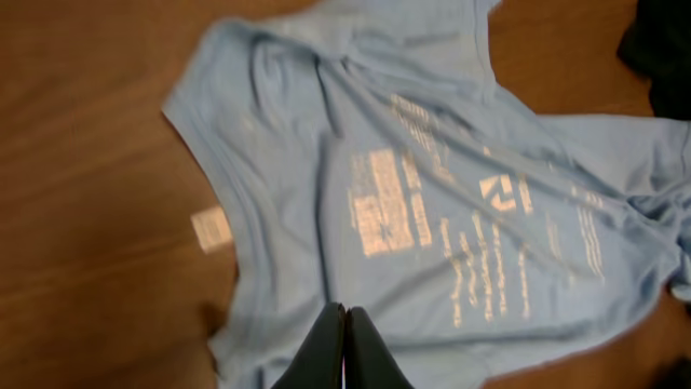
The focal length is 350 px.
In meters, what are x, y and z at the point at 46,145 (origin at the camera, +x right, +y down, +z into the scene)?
(-0.189, -0.032, 0.218)

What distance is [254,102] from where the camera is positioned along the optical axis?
26.9 cm

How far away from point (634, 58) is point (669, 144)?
12.8cm

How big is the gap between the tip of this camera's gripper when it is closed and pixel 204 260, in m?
0.187

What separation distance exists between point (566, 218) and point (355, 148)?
270mm

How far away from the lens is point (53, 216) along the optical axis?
21.8 cm

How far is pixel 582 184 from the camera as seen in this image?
0.410 metres

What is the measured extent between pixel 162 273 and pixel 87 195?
70 mm

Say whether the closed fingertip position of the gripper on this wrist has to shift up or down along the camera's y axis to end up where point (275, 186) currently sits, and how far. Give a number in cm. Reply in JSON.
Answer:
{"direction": "up", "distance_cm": 4.1}

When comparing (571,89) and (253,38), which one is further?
(571,89)

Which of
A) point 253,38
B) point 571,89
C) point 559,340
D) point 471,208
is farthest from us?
point 571,89

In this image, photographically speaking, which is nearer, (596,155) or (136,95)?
(136,95)

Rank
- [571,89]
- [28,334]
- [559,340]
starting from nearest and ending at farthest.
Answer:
[28,334]
[559,340]
[571,89]

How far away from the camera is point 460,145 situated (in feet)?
1.129

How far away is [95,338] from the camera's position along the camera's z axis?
225 mm

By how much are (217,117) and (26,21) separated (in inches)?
4.83

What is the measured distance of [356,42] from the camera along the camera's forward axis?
304 millimetres

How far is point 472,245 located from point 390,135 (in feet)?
0.447

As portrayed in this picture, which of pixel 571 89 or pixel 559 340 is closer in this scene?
pixel 559 340

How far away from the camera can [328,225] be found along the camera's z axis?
28.8 cm

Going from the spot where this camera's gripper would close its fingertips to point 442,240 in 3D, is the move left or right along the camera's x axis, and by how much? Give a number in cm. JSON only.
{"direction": "right", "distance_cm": 9.0}

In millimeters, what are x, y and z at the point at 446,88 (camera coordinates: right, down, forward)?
(96, -104, 340)

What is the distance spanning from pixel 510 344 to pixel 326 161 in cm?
26.0

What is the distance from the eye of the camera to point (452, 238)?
33.5 centimetres

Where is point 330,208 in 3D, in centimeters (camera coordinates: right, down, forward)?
(-1.3, 1.0, 29.0)

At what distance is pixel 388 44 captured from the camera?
0.316 meters

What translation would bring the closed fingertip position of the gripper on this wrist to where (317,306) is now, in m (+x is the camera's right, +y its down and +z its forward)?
(-0.022, 0.055, 0.186)
